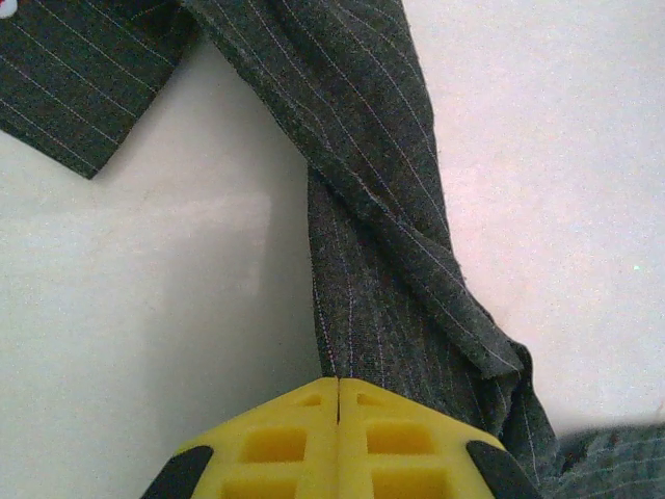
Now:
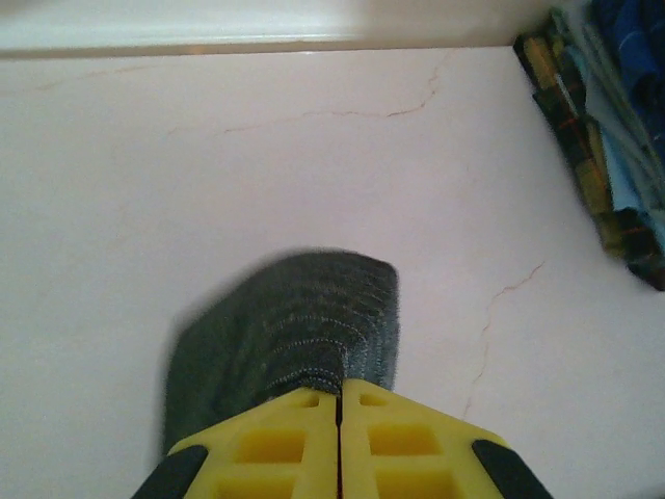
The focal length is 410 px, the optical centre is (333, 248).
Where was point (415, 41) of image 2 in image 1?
out of view
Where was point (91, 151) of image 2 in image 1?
out of view
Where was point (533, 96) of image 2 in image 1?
out of view
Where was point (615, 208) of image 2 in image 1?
out of view
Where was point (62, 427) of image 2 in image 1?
[149, 461]
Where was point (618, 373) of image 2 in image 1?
out of view
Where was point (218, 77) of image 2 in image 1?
out of view
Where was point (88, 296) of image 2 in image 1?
[169, 254]
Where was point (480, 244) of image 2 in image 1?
out of view
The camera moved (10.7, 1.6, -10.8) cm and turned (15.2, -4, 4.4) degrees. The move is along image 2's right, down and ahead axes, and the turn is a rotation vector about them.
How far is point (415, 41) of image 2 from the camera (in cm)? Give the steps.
Same point in image 1: out of view, so can't triangulate
Depth by eye ≈ 37.5 cm
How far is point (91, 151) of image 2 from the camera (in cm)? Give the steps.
Same point in image 1: out of view, so can't triangulate
Depth by eye ≈ 28.5 cm
